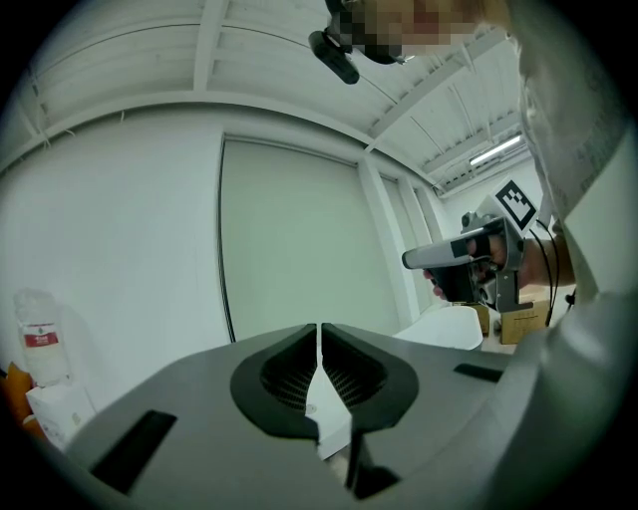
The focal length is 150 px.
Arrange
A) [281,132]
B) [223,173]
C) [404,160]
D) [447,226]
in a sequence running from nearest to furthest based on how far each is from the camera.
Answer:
[223,173]
[281,132]
[404,160]
[447,226]

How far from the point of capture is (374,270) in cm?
147.9

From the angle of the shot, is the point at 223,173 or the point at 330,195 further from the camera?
the point at 330,195

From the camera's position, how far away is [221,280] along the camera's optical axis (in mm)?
799

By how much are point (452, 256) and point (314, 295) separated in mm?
1018

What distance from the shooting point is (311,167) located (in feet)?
4.645

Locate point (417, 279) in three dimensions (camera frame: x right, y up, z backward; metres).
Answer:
(1.376, -0.368, -1.878)

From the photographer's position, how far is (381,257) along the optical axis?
5.217ft

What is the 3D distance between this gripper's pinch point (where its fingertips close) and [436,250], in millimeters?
140

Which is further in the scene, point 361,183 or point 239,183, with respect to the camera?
point 361,183

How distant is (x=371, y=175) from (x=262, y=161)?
1.261 meters

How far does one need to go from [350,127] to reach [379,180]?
28.78 inches

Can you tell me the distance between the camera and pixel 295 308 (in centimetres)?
99.2

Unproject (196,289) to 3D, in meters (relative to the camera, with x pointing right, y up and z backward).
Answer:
(-0.589, -0.175, -0.600)

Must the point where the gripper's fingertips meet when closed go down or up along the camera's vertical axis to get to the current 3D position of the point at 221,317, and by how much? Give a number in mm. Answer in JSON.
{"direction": "down", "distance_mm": 259}

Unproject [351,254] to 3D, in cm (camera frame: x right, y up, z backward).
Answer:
(30.0, -1.1, -137.3)

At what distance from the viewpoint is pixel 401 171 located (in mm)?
2240

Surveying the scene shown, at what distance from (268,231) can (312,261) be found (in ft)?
1.297

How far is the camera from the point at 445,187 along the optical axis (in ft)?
11.244

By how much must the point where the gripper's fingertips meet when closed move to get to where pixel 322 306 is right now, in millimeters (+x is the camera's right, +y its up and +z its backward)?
(18, -347, -986)

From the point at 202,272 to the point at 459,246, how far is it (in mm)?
889

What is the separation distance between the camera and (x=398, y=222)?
80.29 inches

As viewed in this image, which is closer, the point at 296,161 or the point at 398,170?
the point at 296,161

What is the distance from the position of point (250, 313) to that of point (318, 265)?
1.952ft

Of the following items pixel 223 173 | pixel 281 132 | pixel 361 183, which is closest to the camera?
pixel 223 173

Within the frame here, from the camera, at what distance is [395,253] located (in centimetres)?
153.0

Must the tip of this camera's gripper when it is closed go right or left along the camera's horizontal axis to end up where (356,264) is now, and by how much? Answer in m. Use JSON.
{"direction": "right", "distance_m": 0.340}
